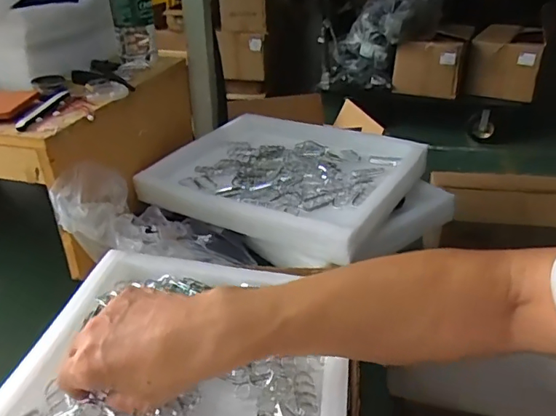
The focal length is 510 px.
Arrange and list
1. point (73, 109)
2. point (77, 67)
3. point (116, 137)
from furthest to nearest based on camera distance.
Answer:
point (77, 67) > point (116, 137) > point (73, 109)

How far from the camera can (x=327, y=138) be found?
2.782 ft

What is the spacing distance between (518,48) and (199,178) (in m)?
2.38

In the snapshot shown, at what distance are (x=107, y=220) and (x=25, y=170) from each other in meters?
0.11

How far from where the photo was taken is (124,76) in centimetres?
77.3

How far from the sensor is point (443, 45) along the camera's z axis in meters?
2.70

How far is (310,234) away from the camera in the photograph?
0.61m

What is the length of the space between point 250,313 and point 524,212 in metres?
1.61

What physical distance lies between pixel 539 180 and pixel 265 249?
1.44 metres

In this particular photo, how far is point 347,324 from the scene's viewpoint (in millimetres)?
372

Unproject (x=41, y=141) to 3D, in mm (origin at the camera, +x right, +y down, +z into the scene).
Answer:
(-267, -75, 569)

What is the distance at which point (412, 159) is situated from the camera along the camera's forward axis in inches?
29.50

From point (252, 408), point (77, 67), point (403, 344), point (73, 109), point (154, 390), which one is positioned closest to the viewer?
point (154, 390)

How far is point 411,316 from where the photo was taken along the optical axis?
37.5 centimetres

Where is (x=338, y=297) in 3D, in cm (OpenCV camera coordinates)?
(4.4, 6.5, 36.5)

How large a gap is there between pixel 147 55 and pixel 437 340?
0.67m

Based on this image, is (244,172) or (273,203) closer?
(273,203)

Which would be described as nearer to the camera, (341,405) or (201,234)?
(341,405)

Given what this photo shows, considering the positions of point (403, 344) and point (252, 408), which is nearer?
point (403, 344)

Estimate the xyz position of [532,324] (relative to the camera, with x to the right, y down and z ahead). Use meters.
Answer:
(0.186, 0.085, 0.369)

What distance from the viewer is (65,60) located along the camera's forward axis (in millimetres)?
783

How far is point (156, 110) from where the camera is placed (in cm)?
80.7

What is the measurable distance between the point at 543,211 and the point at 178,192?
1.43 m
